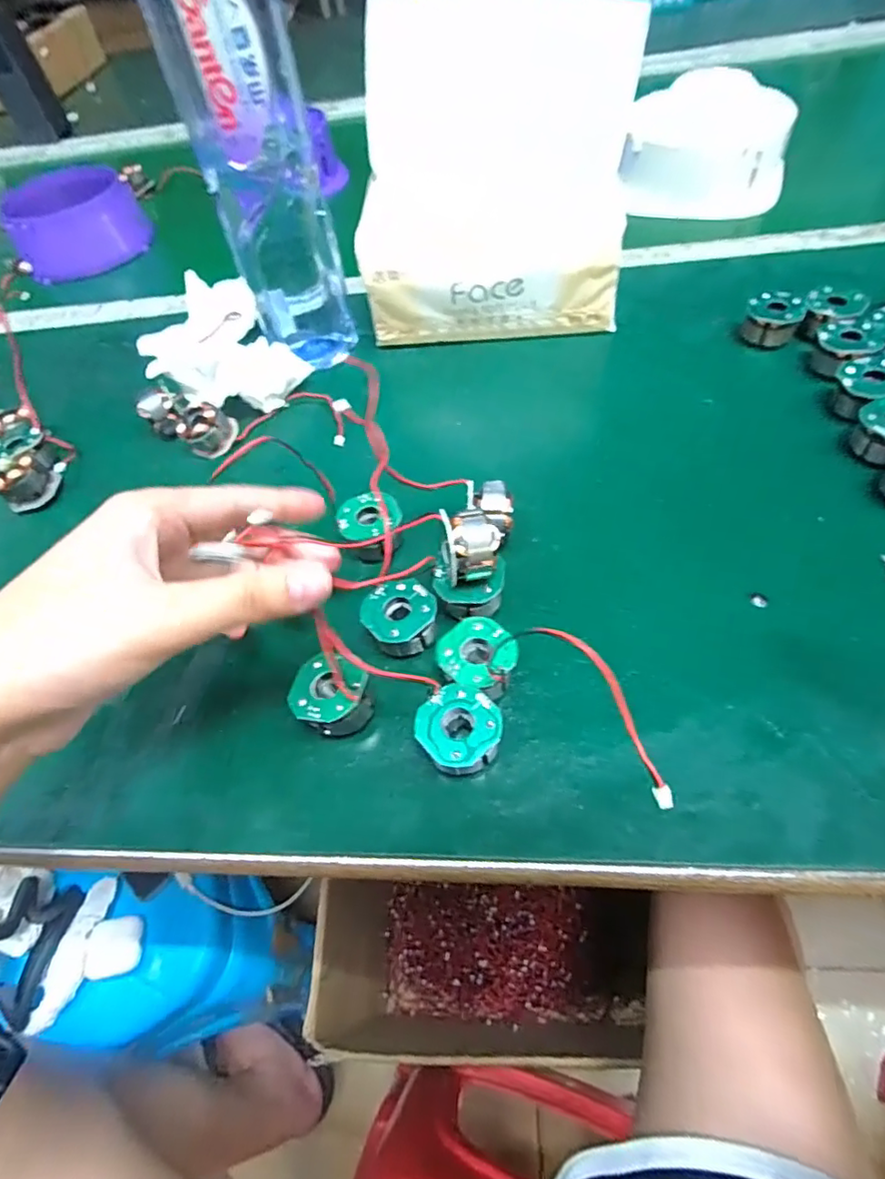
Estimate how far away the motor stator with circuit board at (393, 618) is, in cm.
25.1
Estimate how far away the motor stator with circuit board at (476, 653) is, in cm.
23.7
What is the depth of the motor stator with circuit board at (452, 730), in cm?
22.0
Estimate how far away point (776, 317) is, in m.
0.332
